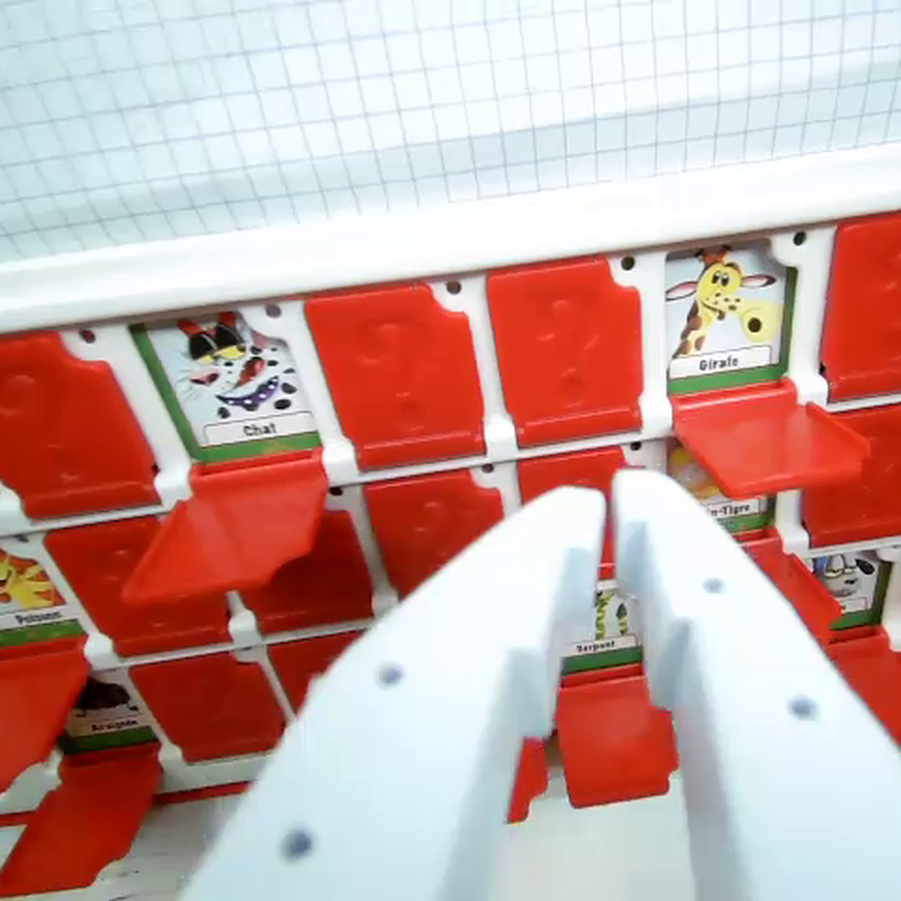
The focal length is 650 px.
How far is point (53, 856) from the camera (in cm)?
14.4
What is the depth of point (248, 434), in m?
0.13
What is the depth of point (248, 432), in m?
0.13
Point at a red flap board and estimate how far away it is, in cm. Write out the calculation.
Position in the image: (564, 320)
Edges: (498, 360), (641, 339)
Size in pixels = sqrt((641 - 498)^2 + (360 - 339)^2) = 145 px
Real size ≈ 2.7 cm
Depth = focal length * real size / size in pixels = 650 * 2.7 / 145 = 12.1 cm
